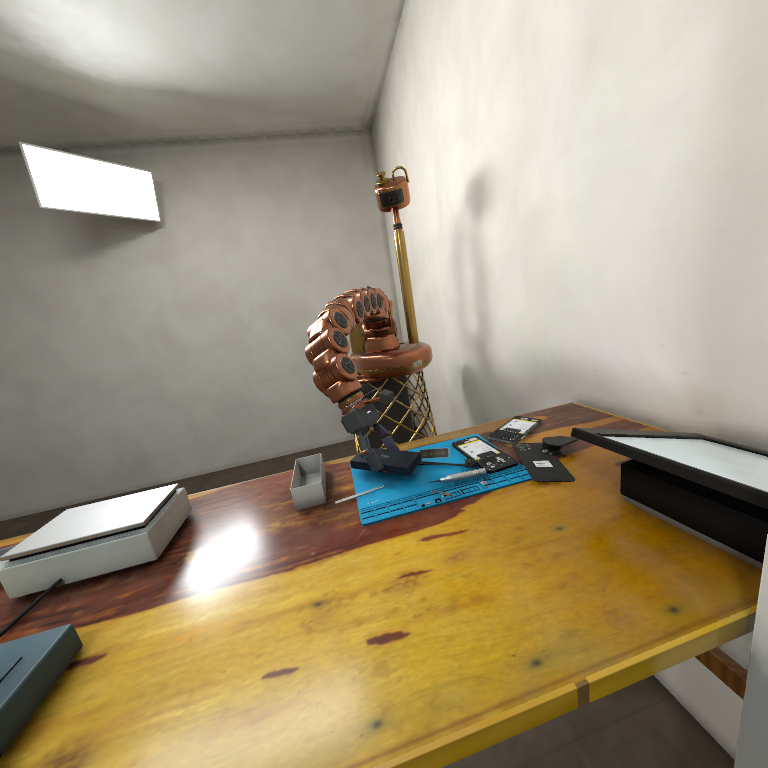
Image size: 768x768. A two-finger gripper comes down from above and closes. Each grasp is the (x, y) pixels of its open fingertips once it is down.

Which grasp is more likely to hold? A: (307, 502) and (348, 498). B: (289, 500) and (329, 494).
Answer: B

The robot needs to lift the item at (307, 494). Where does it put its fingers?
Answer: [[288, 506], [330, 492]]

